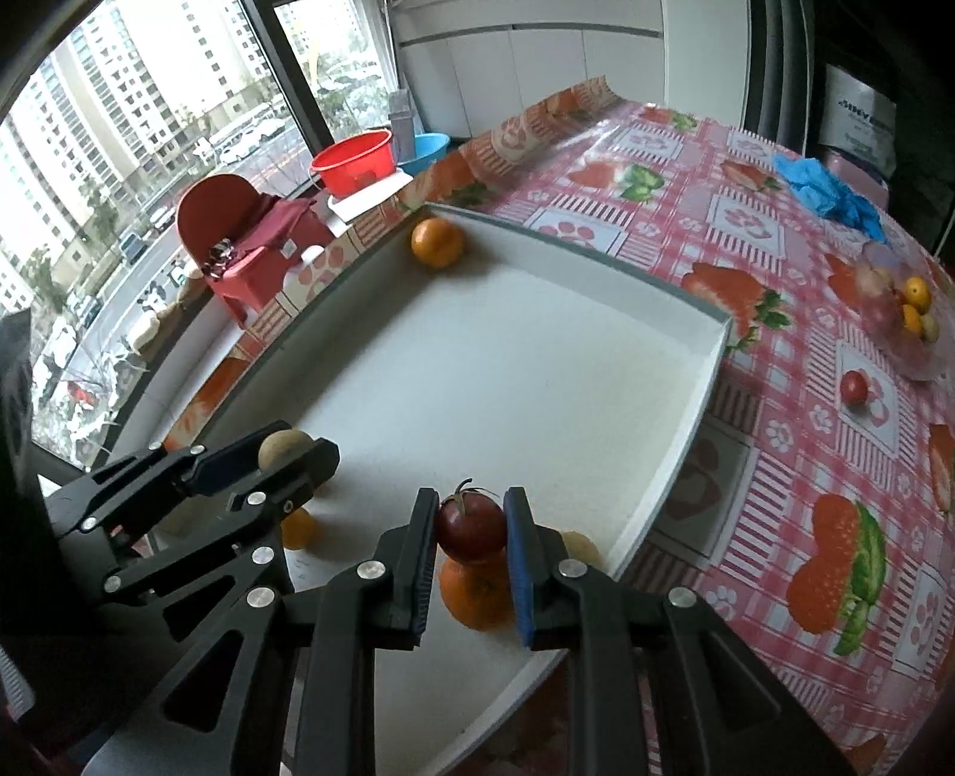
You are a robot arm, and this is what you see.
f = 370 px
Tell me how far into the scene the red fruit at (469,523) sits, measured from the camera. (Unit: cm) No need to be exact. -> about 10 centimeters
